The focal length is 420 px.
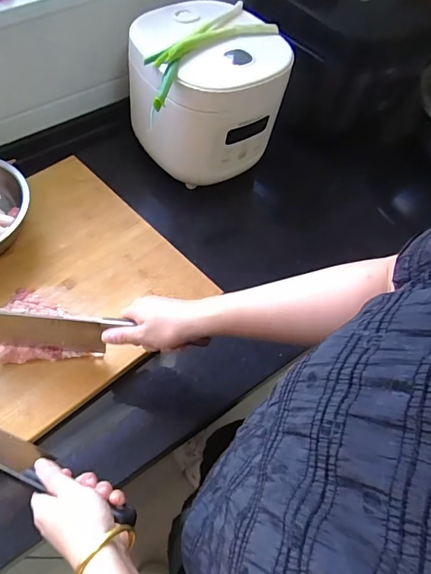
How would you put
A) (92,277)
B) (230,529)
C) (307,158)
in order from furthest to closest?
1. (307,158)
2. (92,277)
3. (230,529)

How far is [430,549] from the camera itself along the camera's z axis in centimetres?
17.1

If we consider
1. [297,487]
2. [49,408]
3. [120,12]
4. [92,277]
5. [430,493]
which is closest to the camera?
[430,493]

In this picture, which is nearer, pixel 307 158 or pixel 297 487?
pixel 297 487

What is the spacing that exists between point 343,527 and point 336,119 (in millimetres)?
779

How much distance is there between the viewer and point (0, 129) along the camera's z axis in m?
0.690

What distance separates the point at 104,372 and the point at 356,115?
653 mm

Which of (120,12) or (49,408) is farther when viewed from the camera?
(120,12)

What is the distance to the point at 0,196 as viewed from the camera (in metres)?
0.617

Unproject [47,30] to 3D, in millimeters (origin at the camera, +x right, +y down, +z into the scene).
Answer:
(-260, -390, 627)

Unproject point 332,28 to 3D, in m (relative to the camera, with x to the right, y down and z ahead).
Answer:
(0.172, -0.401, 0.715)

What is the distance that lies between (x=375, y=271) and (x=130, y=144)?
61.2 centimetres

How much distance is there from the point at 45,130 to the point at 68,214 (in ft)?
0.633

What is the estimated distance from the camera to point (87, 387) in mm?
507

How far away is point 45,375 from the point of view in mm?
505

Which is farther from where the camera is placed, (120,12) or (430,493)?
(120,12)

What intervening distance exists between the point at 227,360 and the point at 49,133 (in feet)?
1.754

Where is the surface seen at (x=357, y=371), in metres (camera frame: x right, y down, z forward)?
(0.073, 0.046, 0.237)

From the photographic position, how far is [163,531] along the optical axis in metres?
1.062

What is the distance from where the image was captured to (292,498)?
0.215 m

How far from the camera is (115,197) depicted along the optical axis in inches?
27.50

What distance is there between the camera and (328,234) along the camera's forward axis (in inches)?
38.67

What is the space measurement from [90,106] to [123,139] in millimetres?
92
